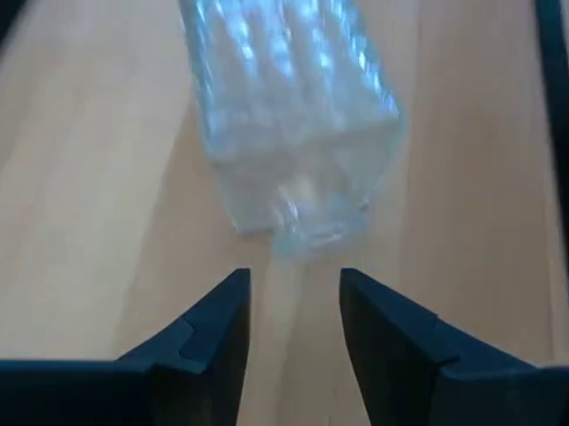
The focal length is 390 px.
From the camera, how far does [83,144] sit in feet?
0.518

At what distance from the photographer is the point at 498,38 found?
176 millimetres

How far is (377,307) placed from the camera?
0.081m

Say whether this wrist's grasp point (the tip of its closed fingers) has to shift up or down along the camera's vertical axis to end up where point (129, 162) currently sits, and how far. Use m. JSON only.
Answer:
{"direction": "up", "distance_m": 0.041}

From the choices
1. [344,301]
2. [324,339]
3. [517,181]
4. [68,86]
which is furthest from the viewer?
[68,86]

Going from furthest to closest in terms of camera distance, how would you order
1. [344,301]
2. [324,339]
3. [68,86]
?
[68,86] → [324,339] → [344,301]

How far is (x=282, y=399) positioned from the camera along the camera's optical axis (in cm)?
12.1

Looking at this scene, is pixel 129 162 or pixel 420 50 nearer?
pixel 129 162

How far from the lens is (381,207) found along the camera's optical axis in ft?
0.479

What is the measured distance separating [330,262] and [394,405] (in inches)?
2.64

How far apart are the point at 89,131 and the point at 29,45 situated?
66mm

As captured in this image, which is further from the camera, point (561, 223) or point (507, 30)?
point (507, 30)

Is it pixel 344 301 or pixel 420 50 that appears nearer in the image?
pixel 344 301

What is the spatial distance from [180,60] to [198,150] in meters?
0.050

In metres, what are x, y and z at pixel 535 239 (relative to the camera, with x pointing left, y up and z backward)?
(-0.088, -0.009, -0.141)

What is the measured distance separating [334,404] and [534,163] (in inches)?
4.57

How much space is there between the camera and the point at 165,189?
0.490ft

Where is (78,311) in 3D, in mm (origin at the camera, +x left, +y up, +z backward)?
(74, -35, -132)

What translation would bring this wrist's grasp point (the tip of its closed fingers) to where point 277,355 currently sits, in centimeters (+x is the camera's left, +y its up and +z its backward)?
(0.5, -2.7, -1.6)

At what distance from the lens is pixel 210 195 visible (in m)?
0.148

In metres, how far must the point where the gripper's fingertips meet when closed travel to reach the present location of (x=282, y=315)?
0.026

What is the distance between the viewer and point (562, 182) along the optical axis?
0.488ft

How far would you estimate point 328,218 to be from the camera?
0.143 meters

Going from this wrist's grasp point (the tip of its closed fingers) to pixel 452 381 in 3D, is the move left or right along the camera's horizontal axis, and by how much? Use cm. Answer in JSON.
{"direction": "right", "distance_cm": 2.2}

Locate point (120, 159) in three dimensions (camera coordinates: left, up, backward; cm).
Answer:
(6.8, 2.2, -15.5)

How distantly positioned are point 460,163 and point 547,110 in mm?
45
